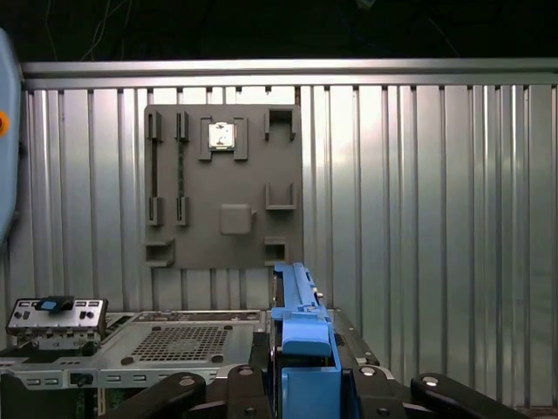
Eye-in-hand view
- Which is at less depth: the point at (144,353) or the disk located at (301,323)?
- the disk located at (301,323)
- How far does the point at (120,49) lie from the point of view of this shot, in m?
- 1.248 meters
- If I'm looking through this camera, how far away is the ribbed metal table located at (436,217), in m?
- 0.468 meters
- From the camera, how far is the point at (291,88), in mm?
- 460 millimeters
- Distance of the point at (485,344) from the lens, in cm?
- 47.2 centimeters
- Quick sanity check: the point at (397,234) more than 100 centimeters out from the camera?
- no
